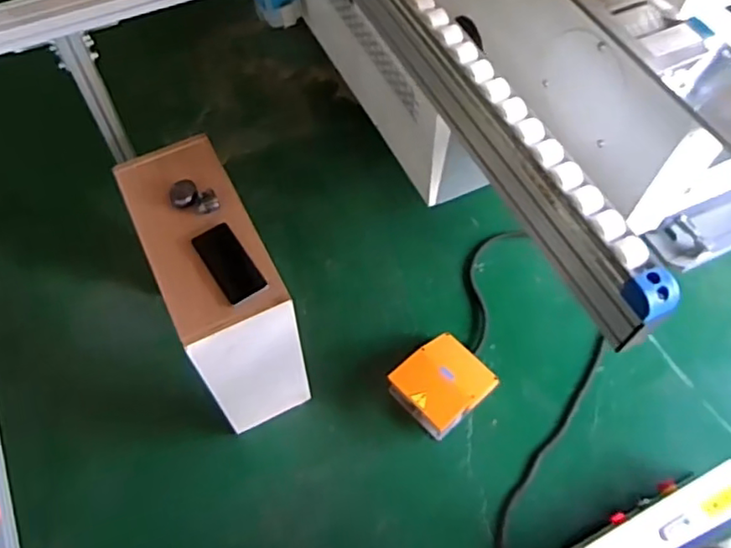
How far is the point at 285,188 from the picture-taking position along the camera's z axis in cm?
164.0

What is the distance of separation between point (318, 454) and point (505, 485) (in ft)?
1.426

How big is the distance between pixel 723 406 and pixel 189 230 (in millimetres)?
1318

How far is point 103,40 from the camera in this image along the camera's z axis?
1.763 m

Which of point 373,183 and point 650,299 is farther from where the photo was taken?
point 373,183

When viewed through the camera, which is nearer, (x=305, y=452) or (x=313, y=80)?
(x=305, y=452)

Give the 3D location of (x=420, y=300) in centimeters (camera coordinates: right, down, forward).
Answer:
(14.2, 6.9, 160.0)

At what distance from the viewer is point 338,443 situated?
1456 millimetres

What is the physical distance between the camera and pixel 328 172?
166.6 cm

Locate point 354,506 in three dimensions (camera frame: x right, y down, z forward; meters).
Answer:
(-0.027, 0.534, 1.400)

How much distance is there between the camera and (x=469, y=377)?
1429mm

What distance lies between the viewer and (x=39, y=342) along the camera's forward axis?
1.456 m

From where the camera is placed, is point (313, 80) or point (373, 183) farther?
point (313, 80)

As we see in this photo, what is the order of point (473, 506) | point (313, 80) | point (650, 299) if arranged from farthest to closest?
point (313, 80)
point (473, 506)
point (650, 299)

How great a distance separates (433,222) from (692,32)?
0.875 metres

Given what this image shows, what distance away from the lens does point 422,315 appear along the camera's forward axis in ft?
5.192

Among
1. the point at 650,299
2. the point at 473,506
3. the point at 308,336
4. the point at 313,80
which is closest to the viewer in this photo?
the point at 650,299

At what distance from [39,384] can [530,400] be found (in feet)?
3.832

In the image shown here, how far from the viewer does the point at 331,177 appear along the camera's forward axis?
5.464 feet

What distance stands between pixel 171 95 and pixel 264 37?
0.369 metres

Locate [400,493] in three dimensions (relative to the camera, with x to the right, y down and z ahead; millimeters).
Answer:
(79, 502, 1403)

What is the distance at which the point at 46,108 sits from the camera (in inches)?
55.18

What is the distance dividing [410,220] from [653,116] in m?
0.853
